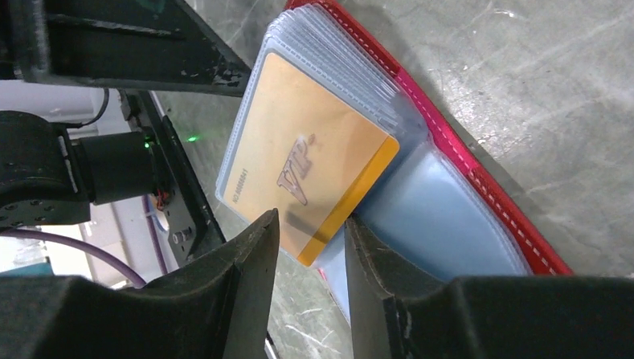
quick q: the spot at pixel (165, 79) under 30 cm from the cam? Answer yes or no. Yes
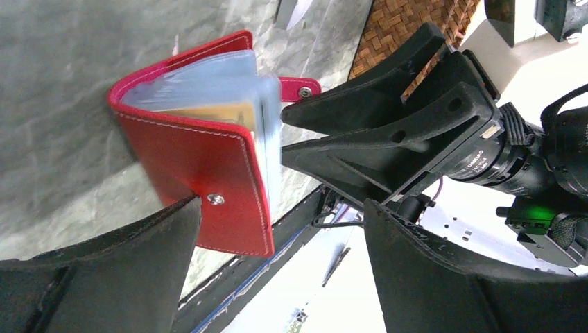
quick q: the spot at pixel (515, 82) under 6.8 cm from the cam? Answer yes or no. No
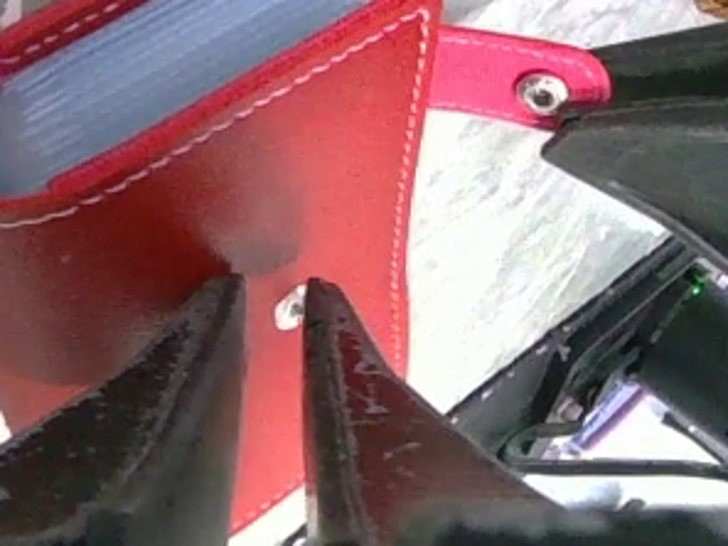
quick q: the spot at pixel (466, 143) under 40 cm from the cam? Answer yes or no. Yes
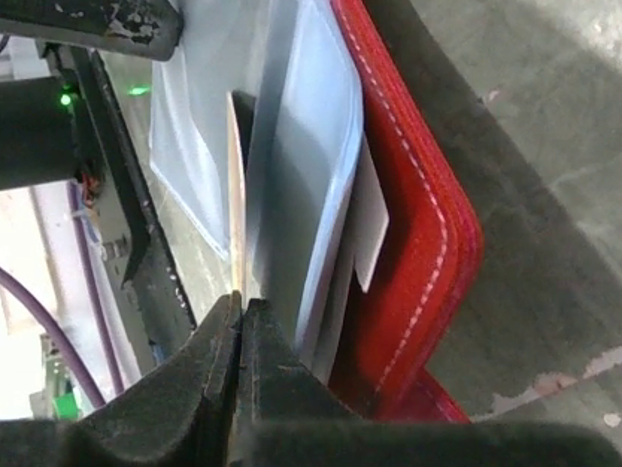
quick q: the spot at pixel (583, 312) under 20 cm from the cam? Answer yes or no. Yes
